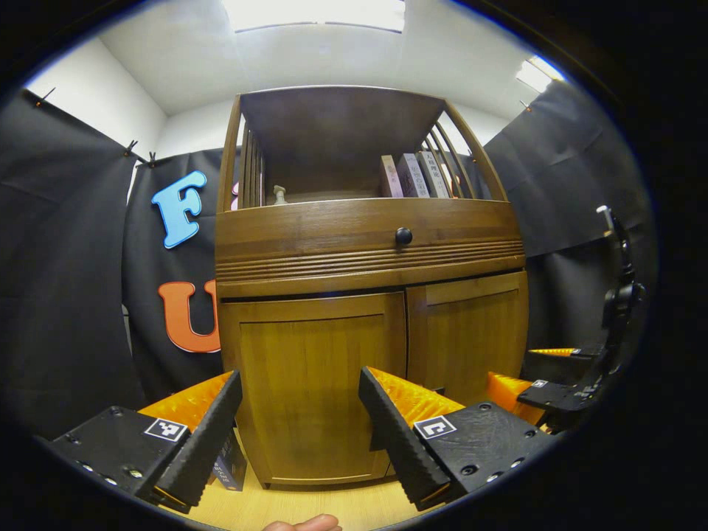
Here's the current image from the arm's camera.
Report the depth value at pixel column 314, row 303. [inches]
12.4 in

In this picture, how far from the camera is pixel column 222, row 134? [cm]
107.3 cm

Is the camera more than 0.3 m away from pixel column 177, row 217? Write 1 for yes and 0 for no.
1

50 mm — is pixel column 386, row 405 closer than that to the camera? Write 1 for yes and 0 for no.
0

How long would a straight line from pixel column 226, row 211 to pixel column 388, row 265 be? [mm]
272 mm

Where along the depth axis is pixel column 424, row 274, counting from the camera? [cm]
33.9 cm

